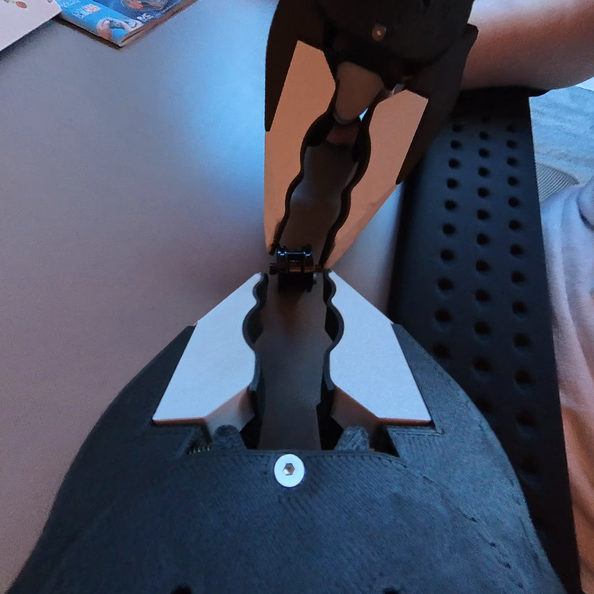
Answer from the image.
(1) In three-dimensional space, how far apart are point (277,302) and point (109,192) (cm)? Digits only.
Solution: 14.5
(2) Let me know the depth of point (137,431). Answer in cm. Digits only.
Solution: 6.1
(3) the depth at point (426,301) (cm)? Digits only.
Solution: 15.1
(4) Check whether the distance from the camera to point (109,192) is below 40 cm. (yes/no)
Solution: Yes.
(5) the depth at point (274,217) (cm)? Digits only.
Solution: 14.5
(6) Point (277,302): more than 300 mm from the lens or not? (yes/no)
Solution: No.
